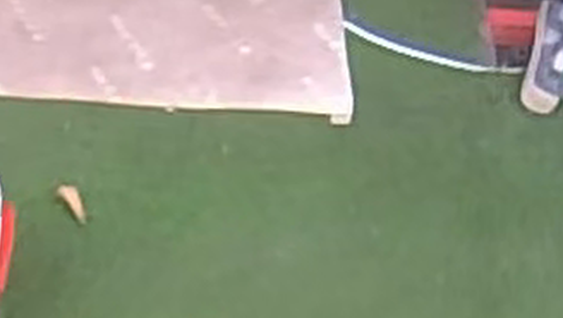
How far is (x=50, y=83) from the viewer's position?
1.990 metres

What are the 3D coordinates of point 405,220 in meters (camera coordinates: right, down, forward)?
(0.176, 0.088, 1.821)

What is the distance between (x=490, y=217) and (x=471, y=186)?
65 millimetres

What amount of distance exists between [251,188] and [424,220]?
0.252 m

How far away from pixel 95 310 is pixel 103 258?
0.283 feet

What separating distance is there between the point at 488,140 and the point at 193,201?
46.8 centimetres

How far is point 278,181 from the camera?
1.856 metres

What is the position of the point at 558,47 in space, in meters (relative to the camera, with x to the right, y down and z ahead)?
(0.427, -0.173, 2.003)

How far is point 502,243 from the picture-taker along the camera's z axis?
1.811m

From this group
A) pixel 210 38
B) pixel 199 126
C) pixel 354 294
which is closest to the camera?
pixel 354 294

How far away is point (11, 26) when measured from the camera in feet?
6.885

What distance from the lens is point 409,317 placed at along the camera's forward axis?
5.651 ft

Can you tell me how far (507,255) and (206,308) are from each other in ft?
1.401

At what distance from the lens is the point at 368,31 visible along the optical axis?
7.007 feet

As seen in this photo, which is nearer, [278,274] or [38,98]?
[278,274]

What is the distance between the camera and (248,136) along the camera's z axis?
6.297 ft

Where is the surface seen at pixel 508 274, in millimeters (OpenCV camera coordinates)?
(311, 158, 1776)

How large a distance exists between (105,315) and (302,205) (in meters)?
0.329

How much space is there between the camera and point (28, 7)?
216.8 centimetres

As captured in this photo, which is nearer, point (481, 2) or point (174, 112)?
point (174, 112)

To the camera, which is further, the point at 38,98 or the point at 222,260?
the point at 38,98

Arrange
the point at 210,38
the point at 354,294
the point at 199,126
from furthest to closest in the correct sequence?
the point at 210,38
the point at 199,126
the point at 354,294

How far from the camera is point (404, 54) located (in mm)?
2088
